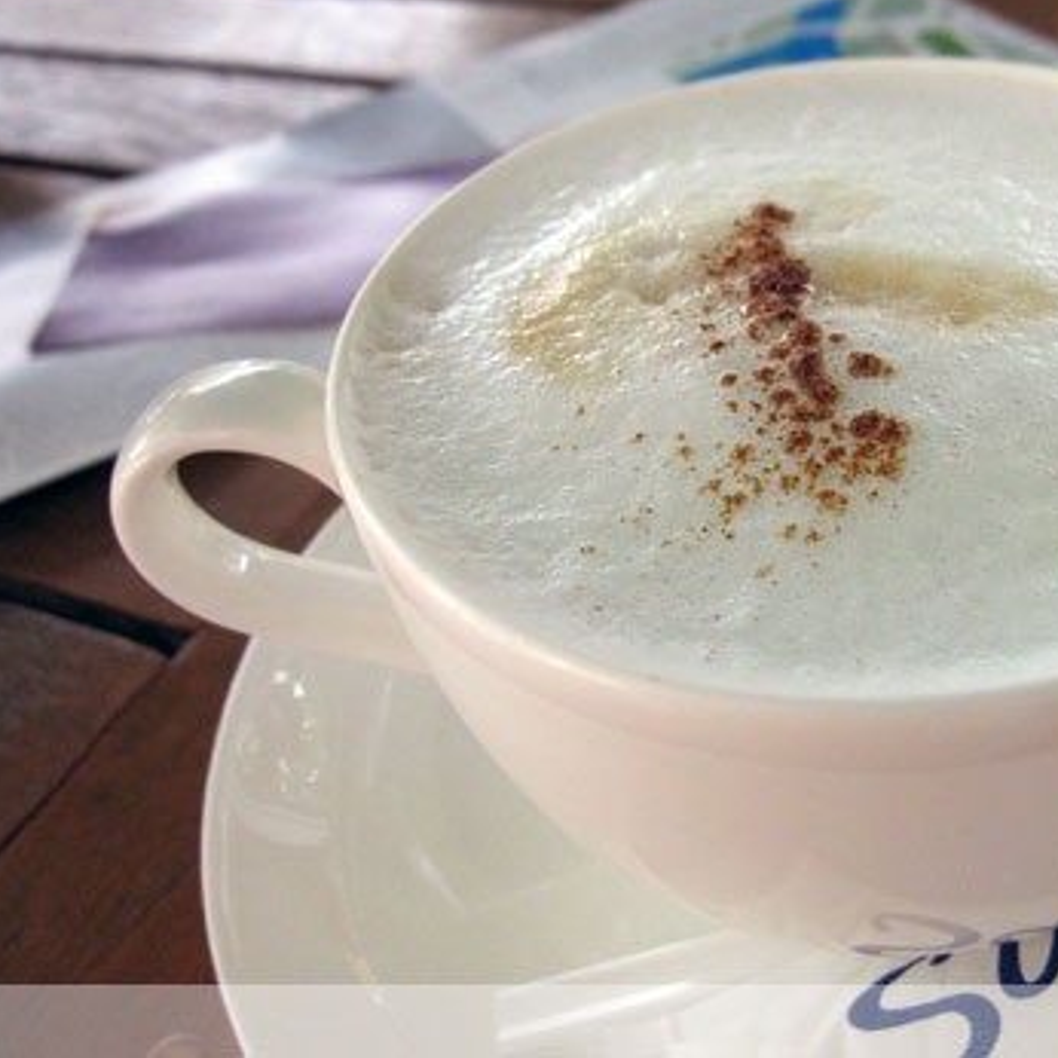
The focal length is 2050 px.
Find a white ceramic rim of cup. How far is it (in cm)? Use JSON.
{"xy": [1035, 692], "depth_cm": 16.0}
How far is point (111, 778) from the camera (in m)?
0.230
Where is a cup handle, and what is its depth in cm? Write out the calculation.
Pixel: (224, 551)
Opposite edges: (166, 392), (356, 658)
Size in pixels = √((356 - 166)² + (658 - 392)²) = 327 px
Physical size ≈ 3.2 cm
Depth = focal length · physical size / size in pixels = 2050 · 3.2 / 327 = 20.1 cm
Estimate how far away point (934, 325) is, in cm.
20.1
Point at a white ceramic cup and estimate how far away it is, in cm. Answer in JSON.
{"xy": [802, 759], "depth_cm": 16.3}
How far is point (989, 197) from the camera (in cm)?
22.2
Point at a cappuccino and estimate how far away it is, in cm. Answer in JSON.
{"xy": [885, 389], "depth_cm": 19.3}
